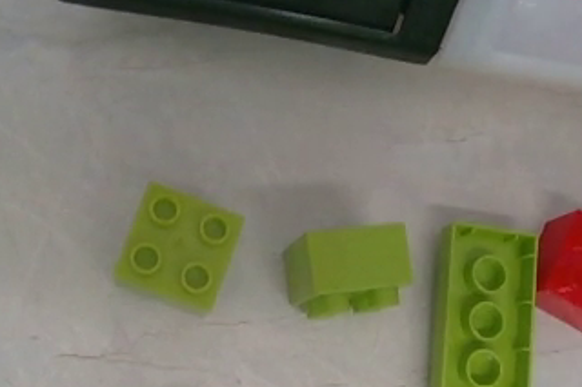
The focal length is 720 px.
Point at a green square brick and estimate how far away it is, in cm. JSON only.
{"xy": [342, 267], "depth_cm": 21.2}
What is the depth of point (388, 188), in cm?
25.1
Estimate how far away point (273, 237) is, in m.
0.242
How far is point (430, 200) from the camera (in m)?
0.253
